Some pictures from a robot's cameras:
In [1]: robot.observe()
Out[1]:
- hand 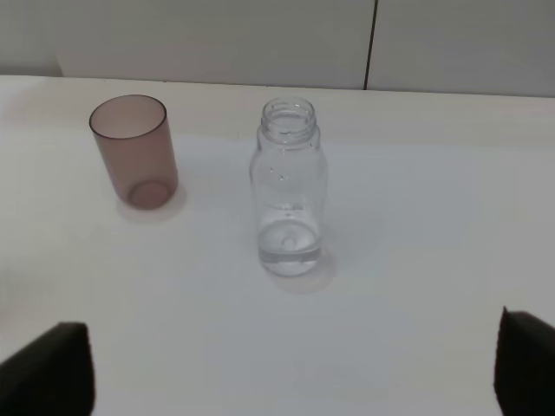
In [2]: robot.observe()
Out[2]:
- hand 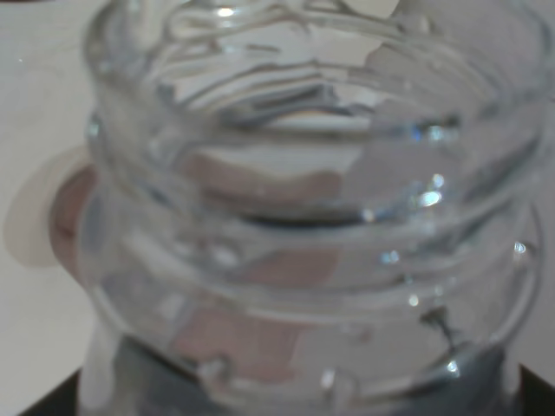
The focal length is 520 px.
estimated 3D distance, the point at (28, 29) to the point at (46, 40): 1.0cm
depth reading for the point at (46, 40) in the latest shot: 21.2cm
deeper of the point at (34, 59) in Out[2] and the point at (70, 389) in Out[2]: The point at (34, 59) in Out[2]
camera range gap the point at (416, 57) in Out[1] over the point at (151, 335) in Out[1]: 23.6cm
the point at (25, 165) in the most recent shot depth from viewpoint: 23.6cm
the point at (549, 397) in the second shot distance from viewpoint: 9.2cm
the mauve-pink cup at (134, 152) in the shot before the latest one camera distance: 47.4cm
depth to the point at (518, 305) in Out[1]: 44.4cm
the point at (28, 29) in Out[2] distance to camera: 20.3cm
